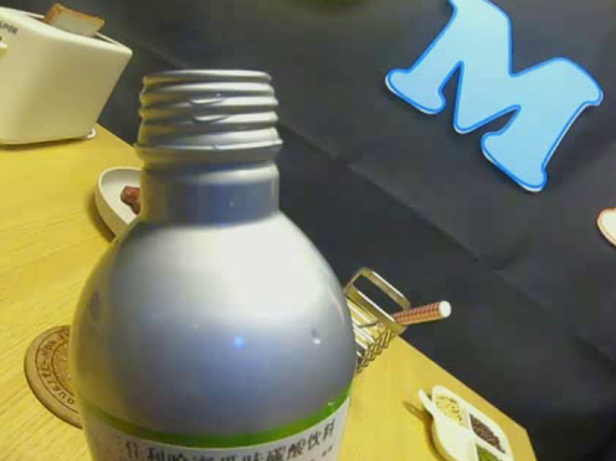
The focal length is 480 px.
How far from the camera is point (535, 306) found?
0.74 m

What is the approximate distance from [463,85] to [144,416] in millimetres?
774

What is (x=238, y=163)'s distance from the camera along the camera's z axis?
8.5 centimetres

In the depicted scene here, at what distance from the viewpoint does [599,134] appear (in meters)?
0.70

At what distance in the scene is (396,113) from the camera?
0.74 meters

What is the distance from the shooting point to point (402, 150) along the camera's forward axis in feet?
2.45

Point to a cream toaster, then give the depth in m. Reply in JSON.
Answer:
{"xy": [34, 75], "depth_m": 0.450}

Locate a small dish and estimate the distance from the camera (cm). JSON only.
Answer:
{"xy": [110, 193], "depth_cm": 49.0}

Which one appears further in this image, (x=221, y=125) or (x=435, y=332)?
(x=435, y=332)

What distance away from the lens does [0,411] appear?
0.21m

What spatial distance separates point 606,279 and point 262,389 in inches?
32.96

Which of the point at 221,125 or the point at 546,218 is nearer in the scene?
the point at 221,125

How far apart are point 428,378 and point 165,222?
558 mm

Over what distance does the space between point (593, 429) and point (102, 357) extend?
3.184 feet

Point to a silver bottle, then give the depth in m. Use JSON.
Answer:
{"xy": [210, 325], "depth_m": 0.076}

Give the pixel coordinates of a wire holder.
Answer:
[375, 313]

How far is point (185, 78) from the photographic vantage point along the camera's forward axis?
82 mm

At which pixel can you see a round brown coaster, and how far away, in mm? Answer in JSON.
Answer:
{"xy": [52, 372], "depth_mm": 249}

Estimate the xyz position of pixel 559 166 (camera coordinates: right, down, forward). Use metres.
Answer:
(0.419, -0.131, 0.718)

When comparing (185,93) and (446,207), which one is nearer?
(185,93)

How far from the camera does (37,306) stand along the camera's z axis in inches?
11.80

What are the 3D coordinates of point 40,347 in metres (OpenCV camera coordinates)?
(-0.168, 0.083, 0.262)
